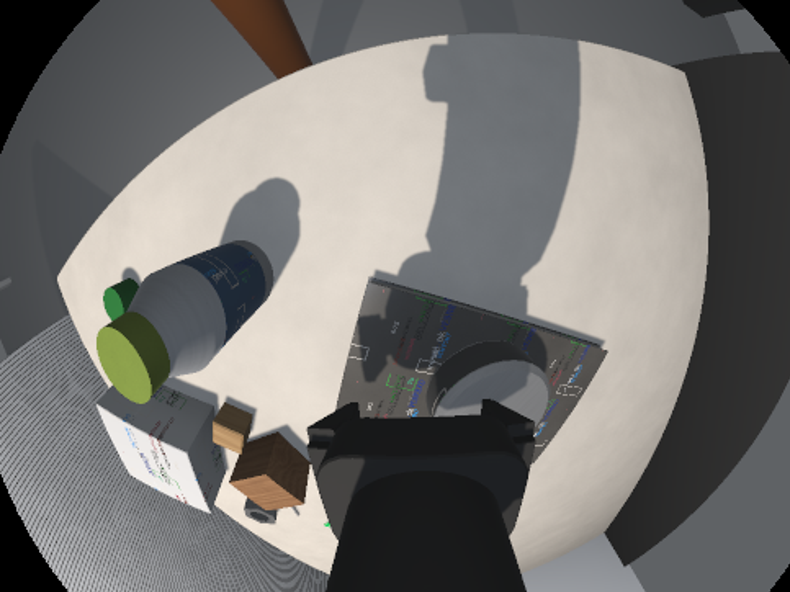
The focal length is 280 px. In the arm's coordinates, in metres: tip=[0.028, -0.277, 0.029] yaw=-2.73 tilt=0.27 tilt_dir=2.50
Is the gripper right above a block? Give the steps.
Block: at (272, 473)
Going straight down, the gripper lands at: (412, 379)
Offset right in the picture ≈ -0.118 m
Offset up in the picture ≈ -0.064 m
Picture right, in the arm's axes = (cos(yaw), sin(yaw)) = (cos(-2.73), sin(-2.73)) = (-0.916, -0.400)
Picture up, in the arm's axes = (-sin(yaw), cos(yaw)) = (0.400, -0.916)
Move = offset right * picture right + offset up * picture up = -0.118 * (-0.916, -0.400) + (-0.064) * (0.400, -0.916) = (0.082, 0.106) m
Target = tip + move = (0.028, -0.277) + (0.082, 0.106) = (0.110, -0.171) m
Distance to move = sqrt(0.082^2 + 0.106^2) = 0.134 m
Lined up (within 0.02 m)? 0.134 >= 0.02, so no
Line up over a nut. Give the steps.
Nut: at (259, 517)
Going straight down, the gripper lands at: (412, 379)
Offset right in the picture ≈ -0.201 m
Offset up in the picture ≈ -0.206 m
Picture right, in the arm's axes = (cos(yaw), sin(yaw)) = (cos(-2.73), sin(-2.73)) = (-0.916, -0.400)
Picture up, in the arm's axes = (-sin(yaw), cos(yaw)) = (0.400, -0.916)
Move = offset right * picture right + offset up * picture up = -0.201 * (-0.916, -0.400) + (-0.206) * (0.400, -0.916) = (0.102, 0.269) m
Target = tip + move = (0.028, -0.277) + (0.102, 0.269) = (0.130, -0.008) m
Distance to move = sqrt(0.102^2 + 0.269^2) = 0.288 m
Lined up already (within 0.02 m)? 0.288 >= 0.02, so no
